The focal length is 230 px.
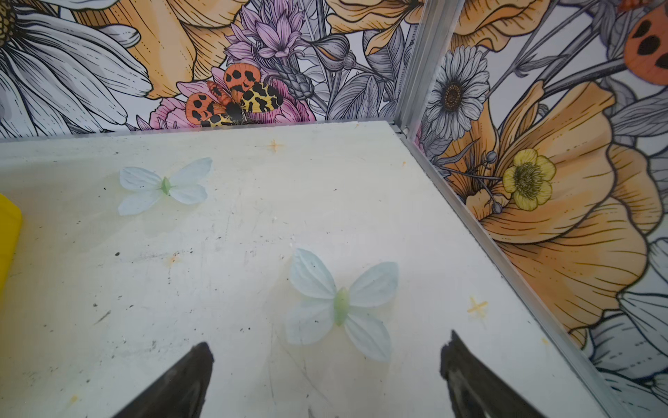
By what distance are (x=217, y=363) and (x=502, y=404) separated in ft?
0.570

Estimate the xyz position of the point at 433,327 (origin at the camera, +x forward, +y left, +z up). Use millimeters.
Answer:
(197, -90, -85)

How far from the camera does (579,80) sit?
0.217 meters

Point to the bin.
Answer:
[8, 239]

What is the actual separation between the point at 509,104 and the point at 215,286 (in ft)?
1.237

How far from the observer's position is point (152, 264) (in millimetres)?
213

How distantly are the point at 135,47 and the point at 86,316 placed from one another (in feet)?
1.018

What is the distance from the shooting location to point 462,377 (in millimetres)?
79

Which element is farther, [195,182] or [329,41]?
[329,41]

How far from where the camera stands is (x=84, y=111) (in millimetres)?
337

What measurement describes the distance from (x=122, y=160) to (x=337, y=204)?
11.05 inches

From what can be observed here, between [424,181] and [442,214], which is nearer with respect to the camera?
[442,214]

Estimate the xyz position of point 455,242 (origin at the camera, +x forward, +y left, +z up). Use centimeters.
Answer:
(25.7, -14.1, -2.4)

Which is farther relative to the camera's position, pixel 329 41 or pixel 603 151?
pixel 329 41

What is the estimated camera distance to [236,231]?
24.4cm

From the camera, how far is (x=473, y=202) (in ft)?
1.152

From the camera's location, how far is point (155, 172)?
0.289 m

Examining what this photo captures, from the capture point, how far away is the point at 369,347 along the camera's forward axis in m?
0.184
